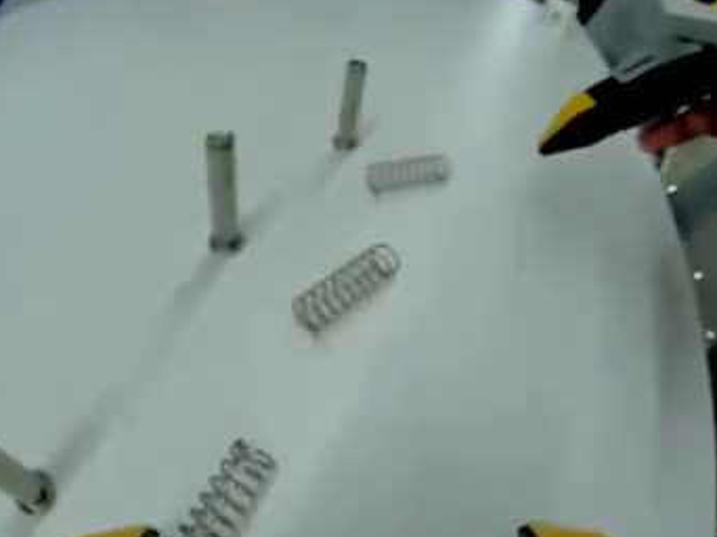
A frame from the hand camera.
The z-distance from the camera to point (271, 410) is 150 millimeters.
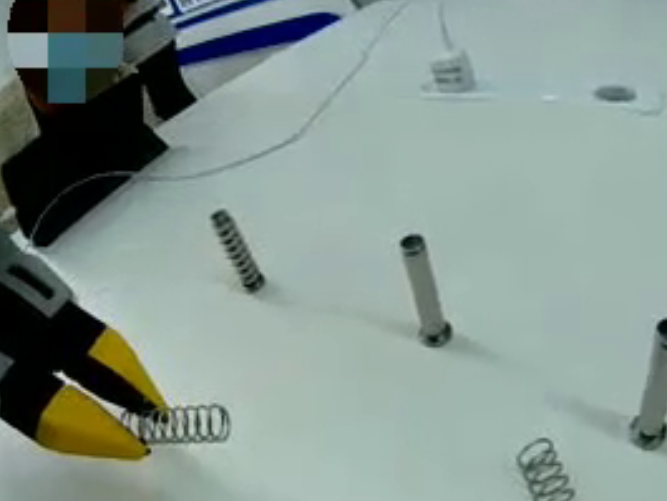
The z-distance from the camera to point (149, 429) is 208 millimeters.
